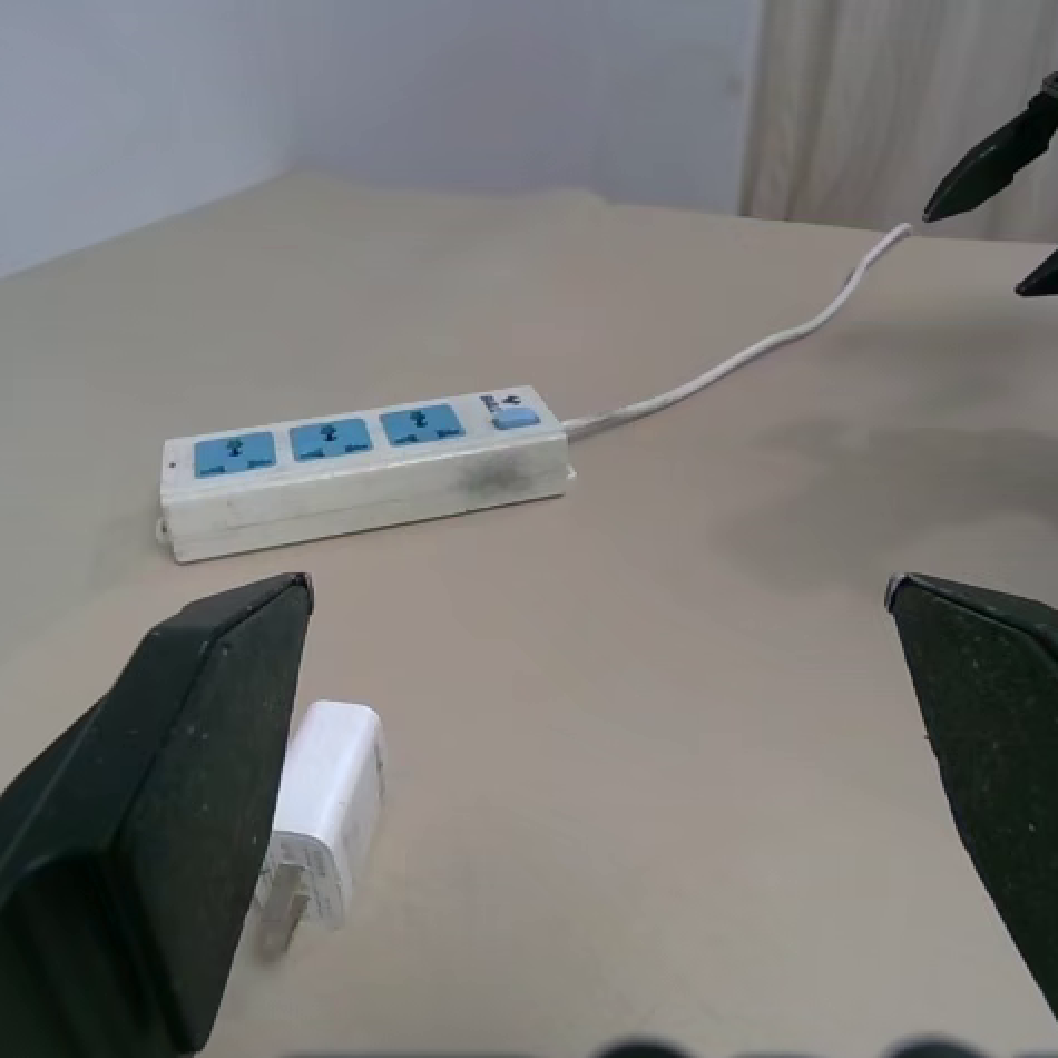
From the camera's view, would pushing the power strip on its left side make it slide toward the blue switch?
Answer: yes
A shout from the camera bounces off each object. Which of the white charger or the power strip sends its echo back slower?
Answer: the power strip
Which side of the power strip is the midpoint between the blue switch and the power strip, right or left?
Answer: right
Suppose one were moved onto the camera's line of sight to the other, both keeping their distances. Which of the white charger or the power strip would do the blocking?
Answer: the white charger
